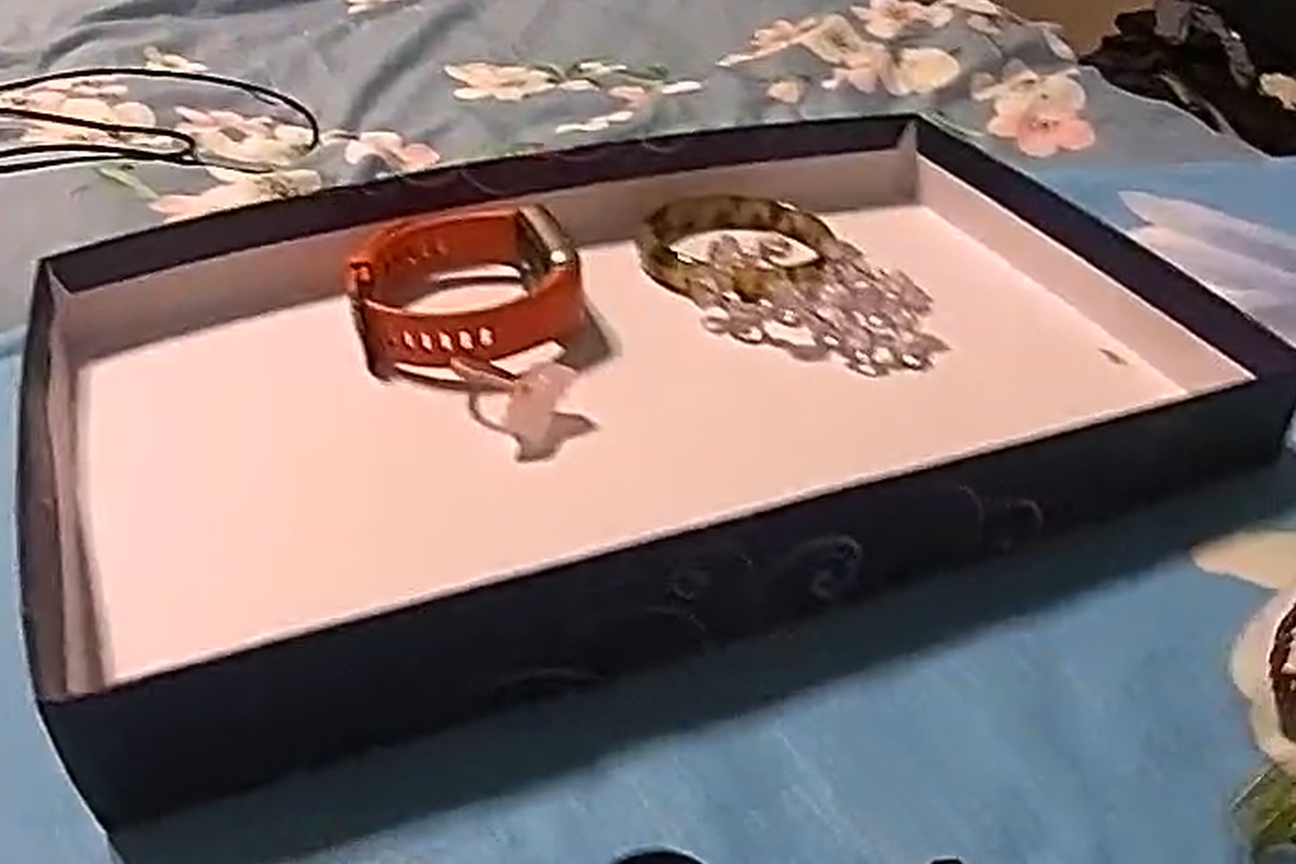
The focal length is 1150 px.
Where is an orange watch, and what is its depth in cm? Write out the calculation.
Pixel: (403, 334)
Edge pixels: (354, 317), (581, 274)
Apparent span = √((581 - 354)² + (317 - 274)²) = 231 px
Actual span ≈ 5.9 cm
Depth = focal length × actual span / apparent span = 1150 × 5.9 / 231 = 29.4 cm
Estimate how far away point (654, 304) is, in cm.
32.1
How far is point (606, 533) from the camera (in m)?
0.244
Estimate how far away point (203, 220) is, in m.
0.296
